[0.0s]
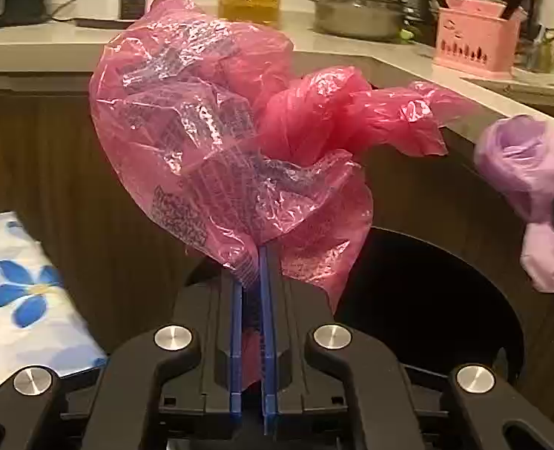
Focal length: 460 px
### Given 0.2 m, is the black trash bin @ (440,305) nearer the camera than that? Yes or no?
No

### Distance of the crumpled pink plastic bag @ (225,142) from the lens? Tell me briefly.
That's 0.112 m.

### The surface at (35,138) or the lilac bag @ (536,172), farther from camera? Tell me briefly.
That would be the surface at (35,138).

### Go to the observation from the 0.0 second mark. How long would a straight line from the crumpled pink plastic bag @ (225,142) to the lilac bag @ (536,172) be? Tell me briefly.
Roughly 0.109 m in a straight line.

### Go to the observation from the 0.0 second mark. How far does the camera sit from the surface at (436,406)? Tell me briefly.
The depth is 0.075 m.

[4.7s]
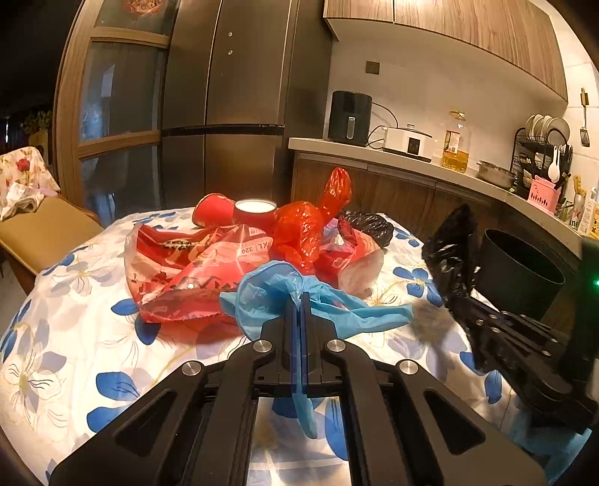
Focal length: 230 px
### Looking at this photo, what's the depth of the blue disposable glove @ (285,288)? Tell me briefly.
Roughly 0.113 m.

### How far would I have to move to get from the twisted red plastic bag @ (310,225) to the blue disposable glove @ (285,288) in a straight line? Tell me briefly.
My estimate is 0.098 m.

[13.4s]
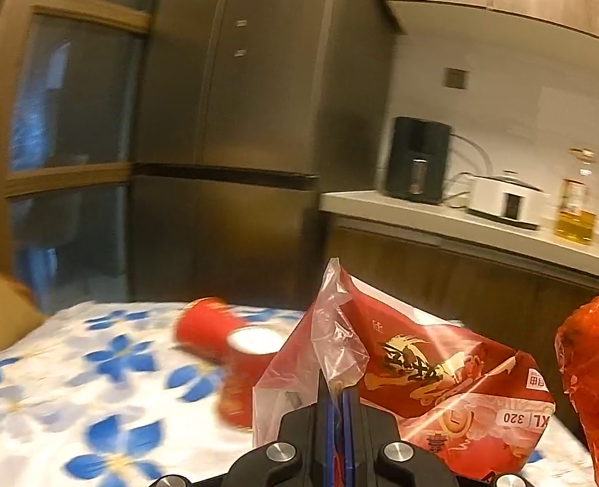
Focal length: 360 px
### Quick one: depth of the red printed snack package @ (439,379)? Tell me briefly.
Looks like 0.125 m.

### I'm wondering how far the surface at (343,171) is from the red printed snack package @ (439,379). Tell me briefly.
About 1.031 m apart.

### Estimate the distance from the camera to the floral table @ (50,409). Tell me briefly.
Estimated at 0.253 m.

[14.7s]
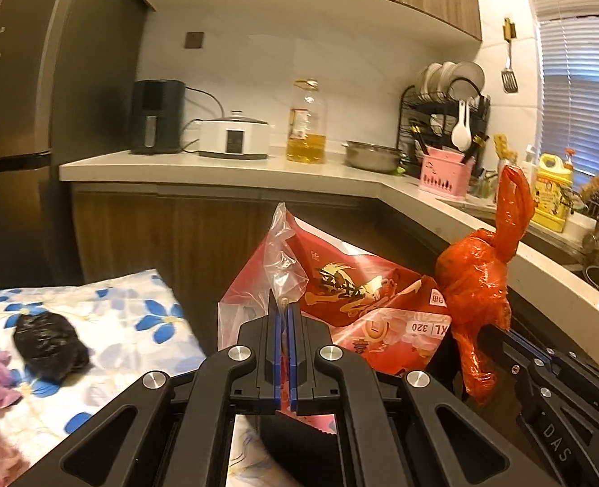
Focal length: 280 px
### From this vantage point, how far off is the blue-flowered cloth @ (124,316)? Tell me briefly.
Looks like 0.341 m.

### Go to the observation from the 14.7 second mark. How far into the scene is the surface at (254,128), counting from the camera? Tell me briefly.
Around 0.900 m.

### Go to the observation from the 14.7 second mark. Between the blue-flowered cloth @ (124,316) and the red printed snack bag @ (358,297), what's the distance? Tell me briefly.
0.360 m or so.

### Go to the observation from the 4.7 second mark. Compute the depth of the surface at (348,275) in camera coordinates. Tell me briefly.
Somewhere near 0.231 m.

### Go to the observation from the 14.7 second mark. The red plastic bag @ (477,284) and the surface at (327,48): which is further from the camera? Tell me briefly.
My answer is the surface at (327,48).

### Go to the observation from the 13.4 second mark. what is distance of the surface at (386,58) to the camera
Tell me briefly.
Looks like 1.265 m.

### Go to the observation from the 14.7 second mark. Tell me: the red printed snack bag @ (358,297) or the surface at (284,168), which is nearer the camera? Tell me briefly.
The red printed snack bag @ (358,297) is nearer.

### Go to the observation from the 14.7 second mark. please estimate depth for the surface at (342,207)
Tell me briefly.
I'd estimate 0.792 m.

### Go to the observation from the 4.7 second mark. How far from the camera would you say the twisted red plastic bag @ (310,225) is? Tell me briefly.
Maybe 0.201 m.

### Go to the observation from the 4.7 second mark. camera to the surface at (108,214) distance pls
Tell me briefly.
0.891 m or so.

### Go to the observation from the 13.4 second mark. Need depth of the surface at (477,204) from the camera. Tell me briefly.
It's roughly 1.071 m from the lens.

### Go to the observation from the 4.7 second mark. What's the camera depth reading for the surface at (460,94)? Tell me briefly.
0.929 m or so.

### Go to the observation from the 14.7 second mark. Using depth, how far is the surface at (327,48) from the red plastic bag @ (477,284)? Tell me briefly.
Just about 1.319 m.

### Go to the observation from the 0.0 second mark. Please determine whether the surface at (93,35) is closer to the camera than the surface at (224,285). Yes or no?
No

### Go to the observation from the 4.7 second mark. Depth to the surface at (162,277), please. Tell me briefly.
0.166 m, roughly.

